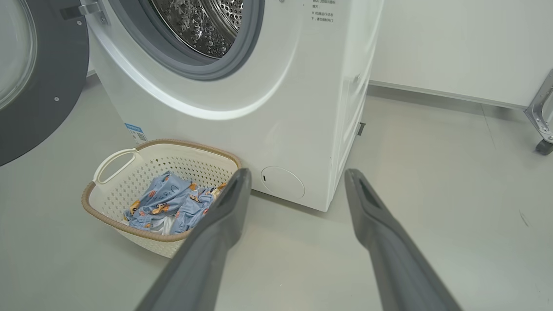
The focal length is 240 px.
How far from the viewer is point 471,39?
0.750m

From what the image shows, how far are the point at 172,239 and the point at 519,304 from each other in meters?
0.635

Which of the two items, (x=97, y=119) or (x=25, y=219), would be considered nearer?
(x=25, y=219)

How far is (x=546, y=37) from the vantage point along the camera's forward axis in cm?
66.1

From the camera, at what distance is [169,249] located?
1.406 feet

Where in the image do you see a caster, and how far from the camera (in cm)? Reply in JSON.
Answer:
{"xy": [544, 144], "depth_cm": 67.5}

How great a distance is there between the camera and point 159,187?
0.547 metres

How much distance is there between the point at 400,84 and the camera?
0.921 metres

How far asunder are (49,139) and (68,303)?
70.1 centimetres

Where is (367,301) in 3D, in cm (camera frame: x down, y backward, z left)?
(26.9, -40.8, -16.6)

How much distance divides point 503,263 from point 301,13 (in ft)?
2.001

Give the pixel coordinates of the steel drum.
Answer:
(200, 12)

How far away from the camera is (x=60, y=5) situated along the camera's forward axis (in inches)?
16.82

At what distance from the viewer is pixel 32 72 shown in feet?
1.351

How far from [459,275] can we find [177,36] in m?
0.758

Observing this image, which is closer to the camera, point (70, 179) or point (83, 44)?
point (83, 44)

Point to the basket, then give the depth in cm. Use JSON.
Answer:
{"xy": [182, 164], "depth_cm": 60.7}

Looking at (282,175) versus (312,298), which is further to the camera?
(282,175)

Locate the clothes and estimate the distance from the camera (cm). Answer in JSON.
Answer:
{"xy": [171, 208], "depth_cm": 54.0}

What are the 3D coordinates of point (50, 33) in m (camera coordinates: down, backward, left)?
(-0.210, -0.422, 0.388)

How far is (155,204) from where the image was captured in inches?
21.11
